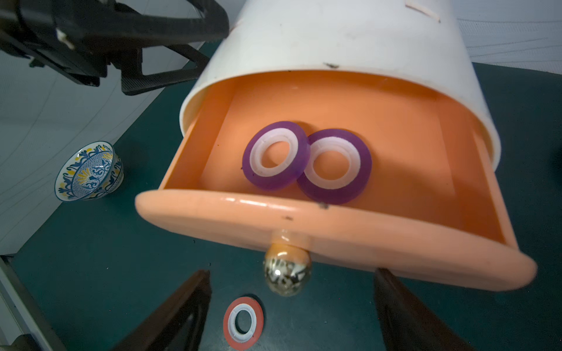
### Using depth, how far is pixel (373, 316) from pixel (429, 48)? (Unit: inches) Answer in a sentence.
The direct distance between pixel (373, 316) and pixel (429, 48) works out to 10.8in.

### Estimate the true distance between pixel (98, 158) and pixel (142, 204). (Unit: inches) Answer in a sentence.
Measured in 3D, the distance from pixel (98, 158) to pixel (142, 204) is 18.5in.

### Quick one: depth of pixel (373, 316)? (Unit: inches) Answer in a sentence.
In camera coordinates, pixel (373, 316) has a depth of 9.8in.

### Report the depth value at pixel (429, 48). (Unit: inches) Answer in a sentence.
The image puts pixel (429, 48) at a depth of 3.9in.

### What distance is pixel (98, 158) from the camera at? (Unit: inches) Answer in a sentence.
The image puts pixel (98, 158) at a depth of 16.6in.

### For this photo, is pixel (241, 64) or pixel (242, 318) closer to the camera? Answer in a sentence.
Of pixel (242, 318) and pixel (241, 64), the one nearer the lens is pixel (241, 64).

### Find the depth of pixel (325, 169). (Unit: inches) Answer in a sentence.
From where the picture was taken, pixel (325, 169) is about 5.3in away.

